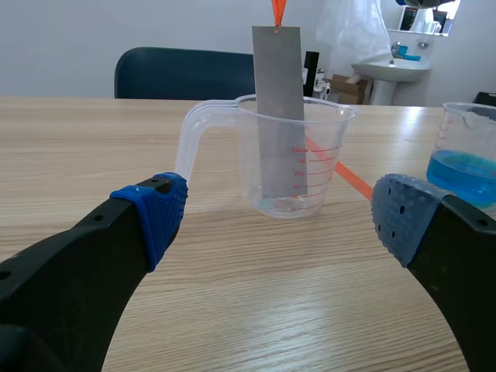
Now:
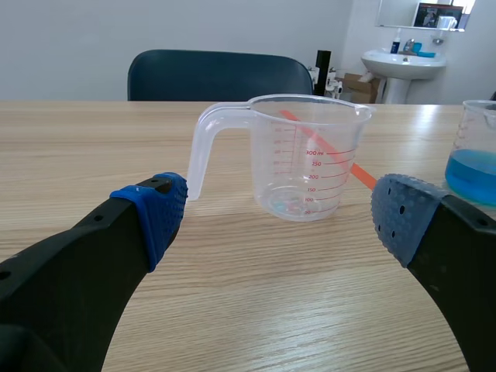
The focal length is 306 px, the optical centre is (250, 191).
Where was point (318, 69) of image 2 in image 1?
[306, 70]
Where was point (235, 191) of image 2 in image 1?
[222, 189]
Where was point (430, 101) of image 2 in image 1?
[415, 103]
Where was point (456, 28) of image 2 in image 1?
[440, 32]
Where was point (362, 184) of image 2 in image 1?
[346, 183]
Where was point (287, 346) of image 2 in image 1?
[270, 339]
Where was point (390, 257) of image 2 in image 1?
[372, 254]
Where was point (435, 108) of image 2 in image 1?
[420, 109]
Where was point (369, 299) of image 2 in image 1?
[351, 294]
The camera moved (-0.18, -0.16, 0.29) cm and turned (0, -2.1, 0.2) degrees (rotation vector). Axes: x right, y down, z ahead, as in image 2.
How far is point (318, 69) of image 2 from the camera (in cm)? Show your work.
In image 1: (306, 70)
Lens distortion: small
With the camera's turn undone = (306, 70) rotated by (0, 2.1, -0.2) degrees = (317, 69)
Shift in x = 317 - 318 = -1 px, too small to triangulate
Depth by eye ≈ 191.6 cm
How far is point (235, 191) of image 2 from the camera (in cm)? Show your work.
In image 1: (222, 189)
Lens distortion: small
With the camera's turn undone = (222, 189) rotated by (0, 2.1, -0.2) degrees = (233, 189)
Shift in x = 233 - 235 = -2 px, too small to triangulate
Depth by eye ≈ 29.1 cm
